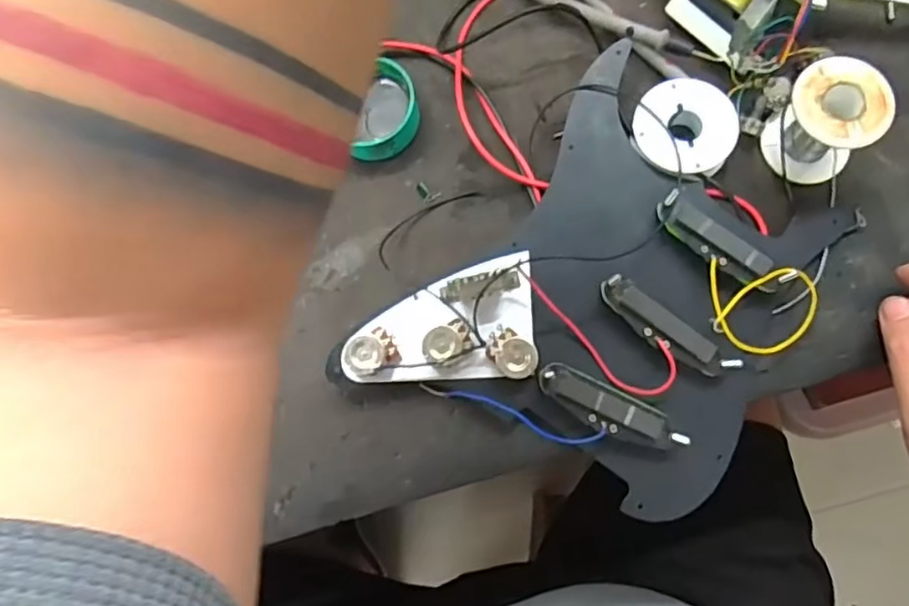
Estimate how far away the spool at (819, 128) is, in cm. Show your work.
Edge pixels: (878, 69), (775, 174)
Actual size ~ 8.6 cm
Size in the image = sqrt((878 - 775)**2 + (174 - 69)**2) = 147 px
Focal length ~ 630 px
Distance = focal length * actual size / size in the image = 630 * 8.6 / 147 = 36.9 cm
